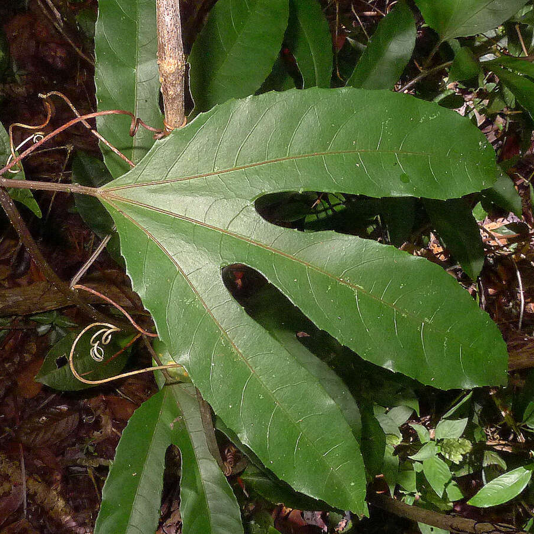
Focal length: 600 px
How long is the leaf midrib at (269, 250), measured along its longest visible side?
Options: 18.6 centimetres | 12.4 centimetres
12.4 centimetres
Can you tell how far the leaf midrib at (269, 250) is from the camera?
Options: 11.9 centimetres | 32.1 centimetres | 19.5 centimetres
19.5 centimetres
